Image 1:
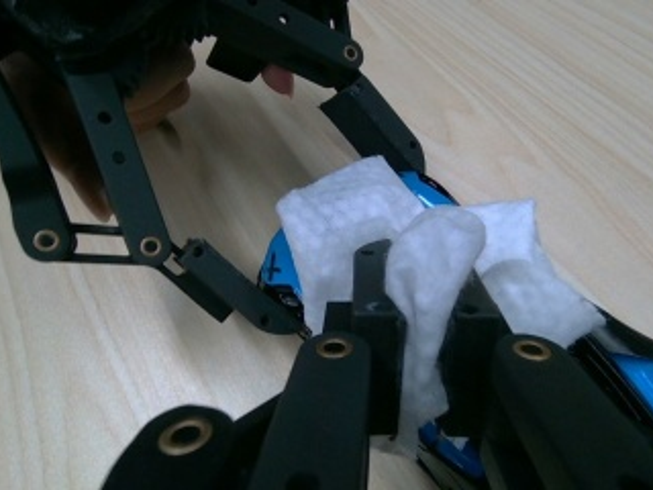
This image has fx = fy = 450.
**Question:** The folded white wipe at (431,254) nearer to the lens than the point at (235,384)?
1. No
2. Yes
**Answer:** 2

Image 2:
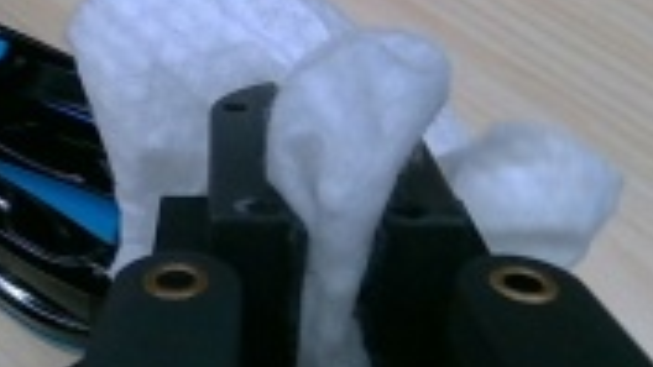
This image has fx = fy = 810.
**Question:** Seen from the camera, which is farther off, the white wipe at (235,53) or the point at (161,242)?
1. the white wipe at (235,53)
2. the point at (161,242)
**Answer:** 1

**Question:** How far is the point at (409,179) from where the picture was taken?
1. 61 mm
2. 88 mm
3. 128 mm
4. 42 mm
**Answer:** 2

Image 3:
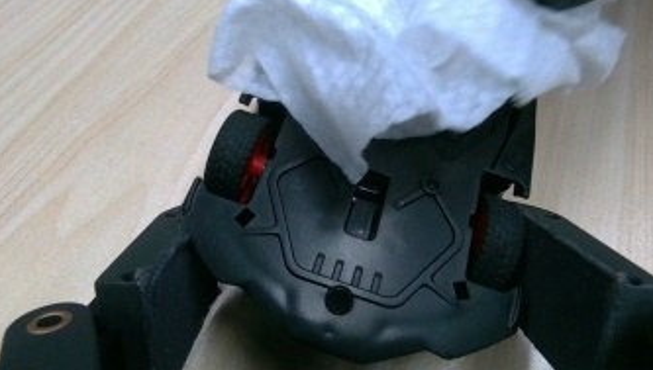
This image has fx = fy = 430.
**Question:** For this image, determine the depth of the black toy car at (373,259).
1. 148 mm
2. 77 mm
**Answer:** 2

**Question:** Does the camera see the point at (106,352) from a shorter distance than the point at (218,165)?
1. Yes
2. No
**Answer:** 1

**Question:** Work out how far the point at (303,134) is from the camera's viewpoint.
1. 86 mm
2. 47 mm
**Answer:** 1

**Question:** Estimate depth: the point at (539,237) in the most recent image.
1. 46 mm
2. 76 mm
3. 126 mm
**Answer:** 2

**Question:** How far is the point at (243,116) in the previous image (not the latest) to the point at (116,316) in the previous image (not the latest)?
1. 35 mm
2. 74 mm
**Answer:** 1

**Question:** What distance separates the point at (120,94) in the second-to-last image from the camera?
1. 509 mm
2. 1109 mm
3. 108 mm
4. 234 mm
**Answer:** 3

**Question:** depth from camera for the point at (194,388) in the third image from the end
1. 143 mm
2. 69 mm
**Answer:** 1

